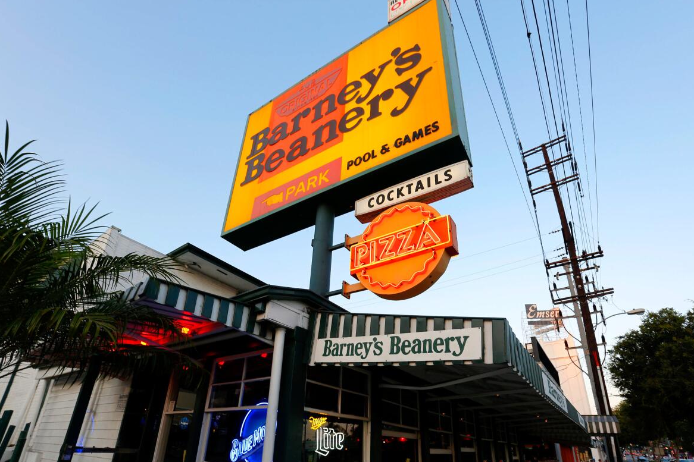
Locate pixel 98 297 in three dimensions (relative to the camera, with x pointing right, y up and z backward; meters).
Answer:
(-3.73, -1.00, -6.03)

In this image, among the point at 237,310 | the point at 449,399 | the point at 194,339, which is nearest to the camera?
the point at 237,310

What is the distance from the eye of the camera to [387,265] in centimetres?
774

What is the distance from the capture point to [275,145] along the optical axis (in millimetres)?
12868

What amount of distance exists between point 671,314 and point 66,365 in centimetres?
3316

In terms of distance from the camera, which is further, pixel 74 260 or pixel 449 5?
pixel 449 5

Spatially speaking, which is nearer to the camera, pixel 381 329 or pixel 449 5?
pixel 381 329

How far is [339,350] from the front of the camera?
6706 millimetres

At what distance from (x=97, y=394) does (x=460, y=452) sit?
10437 millimetres

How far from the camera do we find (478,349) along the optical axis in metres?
5.47

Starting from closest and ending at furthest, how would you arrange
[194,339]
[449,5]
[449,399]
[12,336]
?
1. [12,336]
2. [194,339]
3. [449,399]
4. [449,5]

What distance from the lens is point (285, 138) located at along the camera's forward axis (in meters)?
12.7

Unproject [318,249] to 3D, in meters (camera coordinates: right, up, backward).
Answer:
(-0.68, -0.45, -9.75)

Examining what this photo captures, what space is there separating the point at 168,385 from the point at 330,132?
7711 millimetres

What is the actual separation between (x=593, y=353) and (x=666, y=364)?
10.5 meters

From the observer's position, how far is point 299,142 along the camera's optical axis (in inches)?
477

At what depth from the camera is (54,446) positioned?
12.2 meters

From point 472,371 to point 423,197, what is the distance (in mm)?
3480

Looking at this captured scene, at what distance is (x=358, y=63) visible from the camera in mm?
12302

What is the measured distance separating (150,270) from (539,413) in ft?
38.4

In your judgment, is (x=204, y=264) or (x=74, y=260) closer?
(x=74, y=260)

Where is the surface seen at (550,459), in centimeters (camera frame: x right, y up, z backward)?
(1254, -1410, -2484)

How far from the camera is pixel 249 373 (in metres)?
8.02
